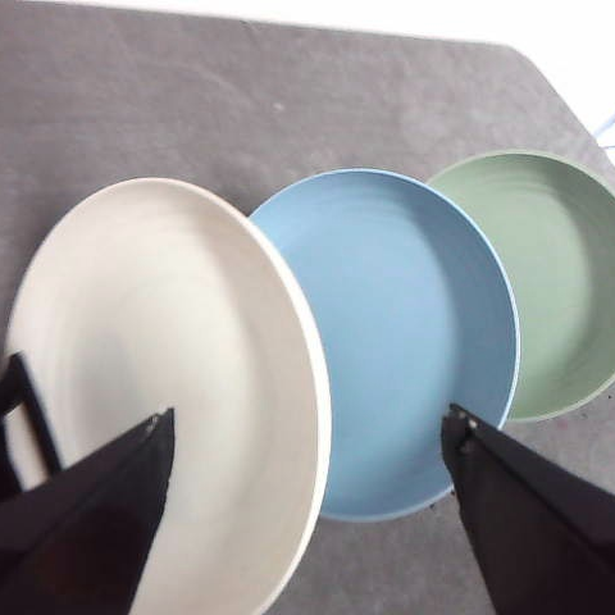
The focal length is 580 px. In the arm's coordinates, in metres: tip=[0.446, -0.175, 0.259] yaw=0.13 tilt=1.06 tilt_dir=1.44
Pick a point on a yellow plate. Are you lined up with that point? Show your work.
Yellow plate: at (167, 386)
Going straight down, the gripper lands at: (119, 614)
Offset right in the picture: about -0.010 m, after correcting for the viewing angle (in raw pixels, the point is right of the landing spot)
Offset up in the picture: about 0.085 m
Picture right, in the arm's axes = (cos(yaw), sin(yaw)) = (cos(0.13), sin(0.13)) = (0.992, 0.130)
Picture up, in the arm's axes = (-sin(yaw), cos(yaw)) = (-0.130, 0.992)
Move = offset right * picture right + offset up * picture up = -0.010 * (0.992, 0.130) + 0.085 * (-0.130, 0.992) = (-0.021, 0.083) m
New position = tip + move = (0.446, -0.175) + (-0.021, 0.083) = (0.425, -0.092) m
Length of the move = sqrt((-0.021)^2 + 0.083^2) = 0.086 m
Lined up (within 0.02 m)? 0.086 >= 0.02, so no
